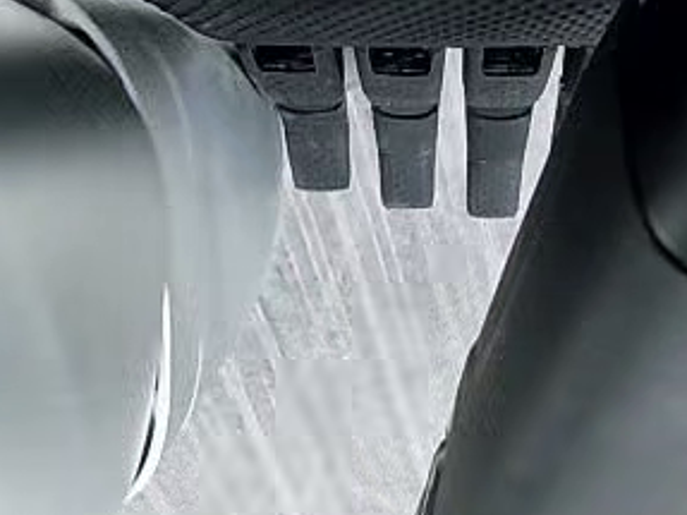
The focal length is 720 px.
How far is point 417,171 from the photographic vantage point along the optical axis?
0.583 ft

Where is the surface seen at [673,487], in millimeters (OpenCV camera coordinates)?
(28, 19, 60)

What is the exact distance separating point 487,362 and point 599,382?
16 millimetres

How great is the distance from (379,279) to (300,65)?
643 mm

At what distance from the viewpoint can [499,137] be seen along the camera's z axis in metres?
0.162

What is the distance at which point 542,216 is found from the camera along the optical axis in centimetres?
6.2

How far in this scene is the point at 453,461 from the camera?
0.080 meters

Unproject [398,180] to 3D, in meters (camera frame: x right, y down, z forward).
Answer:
(0.014, -0.019, 0.184)

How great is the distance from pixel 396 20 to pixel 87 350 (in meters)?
0.058

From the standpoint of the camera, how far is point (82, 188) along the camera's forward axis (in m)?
0.101

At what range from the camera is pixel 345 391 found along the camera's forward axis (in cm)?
79.7

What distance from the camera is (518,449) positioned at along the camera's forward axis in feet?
0.221

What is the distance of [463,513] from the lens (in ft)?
0.255

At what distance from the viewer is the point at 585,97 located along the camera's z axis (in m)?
0.057

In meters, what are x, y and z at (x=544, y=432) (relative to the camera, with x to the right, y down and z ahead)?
(0.018, 0.015, 0.064)

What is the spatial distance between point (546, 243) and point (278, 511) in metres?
0.821

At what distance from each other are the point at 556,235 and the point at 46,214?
0.064m
